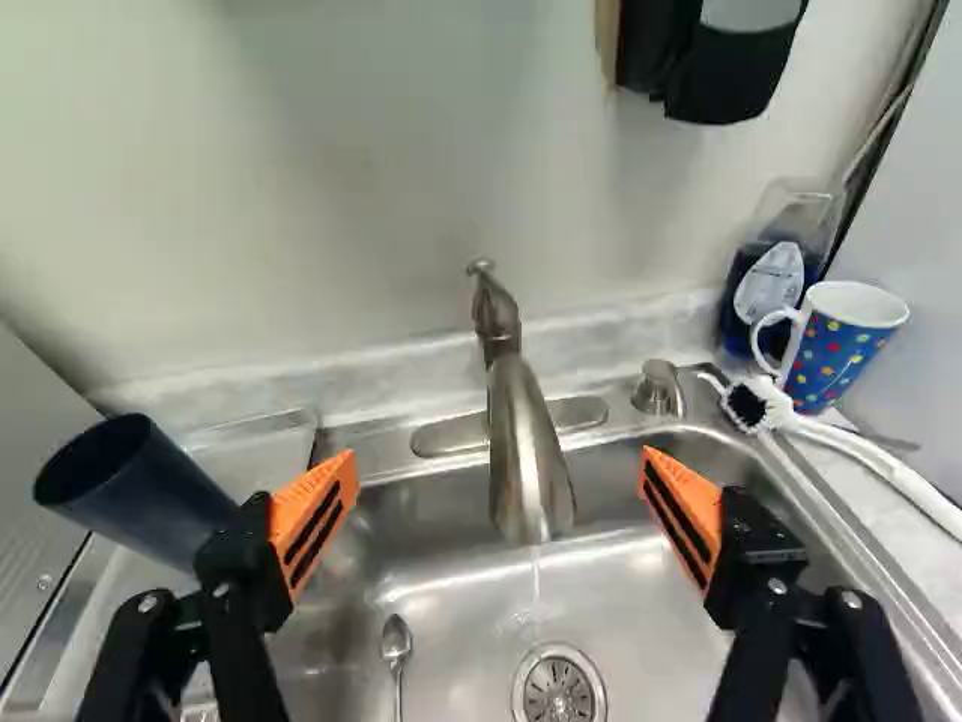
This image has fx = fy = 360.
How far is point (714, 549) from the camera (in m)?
0.117
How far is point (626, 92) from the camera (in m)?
0.345
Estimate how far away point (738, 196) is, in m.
0.431
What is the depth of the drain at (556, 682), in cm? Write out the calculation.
Real size ≈ 10.9 cm
Opposite edges: (514, 682), (602, 682)
Size in the image = 602 − 514 = 88 px
Distance from the camera = focal length × real size / size in the image = 360 × 10.9 / 88 = 44.6 cm
